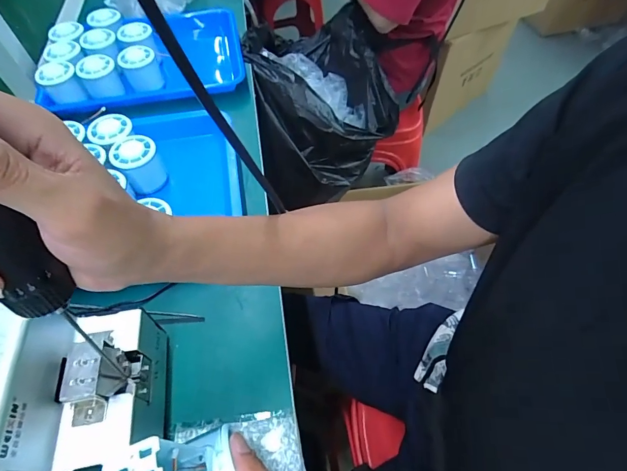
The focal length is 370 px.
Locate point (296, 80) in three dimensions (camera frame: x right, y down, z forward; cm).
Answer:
(-3.2, -28.9, 69.0)

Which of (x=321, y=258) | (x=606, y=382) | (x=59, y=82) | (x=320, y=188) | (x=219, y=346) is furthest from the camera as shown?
(x=320, y=188)

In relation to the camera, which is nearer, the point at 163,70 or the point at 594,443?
the point at 594,443

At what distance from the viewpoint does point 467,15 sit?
48.23 inches

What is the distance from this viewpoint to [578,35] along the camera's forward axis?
1960mm

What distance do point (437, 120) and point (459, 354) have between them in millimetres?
1430

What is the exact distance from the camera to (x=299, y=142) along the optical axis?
2.470ft

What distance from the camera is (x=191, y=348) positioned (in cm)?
40.2

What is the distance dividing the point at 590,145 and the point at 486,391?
19.5cm

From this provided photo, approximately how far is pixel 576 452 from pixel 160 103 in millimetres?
668

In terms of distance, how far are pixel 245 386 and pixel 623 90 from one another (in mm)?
381

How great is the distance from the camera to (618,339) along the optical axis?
0.635 ft

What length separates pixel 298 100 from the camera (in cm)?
69.8

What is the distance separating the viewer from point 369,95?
0.826 meters

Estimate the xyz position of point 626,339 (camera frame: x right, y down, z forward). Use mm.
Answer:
(161, 53, 190)

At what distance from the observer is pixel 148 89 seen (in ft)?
2.014

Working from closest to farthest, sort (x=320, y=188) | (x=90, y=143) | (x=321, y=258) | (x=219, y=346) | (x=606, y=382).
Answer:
(x=606, y=382)
(x=321, y=258)
(x=219, y=346)
(x=90, y=143)
(x=320, y=188)

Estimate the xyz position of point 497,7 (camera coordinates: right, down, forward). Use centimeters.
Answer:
(64.6, -80.0, 129.3)

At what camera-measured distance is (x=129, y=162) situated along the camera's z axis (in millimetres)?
462

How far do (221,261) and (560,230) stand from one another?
8.83 inches

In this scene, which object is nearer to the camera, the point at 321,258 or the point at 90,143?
the point at 321,258

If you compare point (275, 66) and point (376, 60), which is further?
point (376, 60)

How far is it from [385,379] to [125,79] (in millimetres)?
628
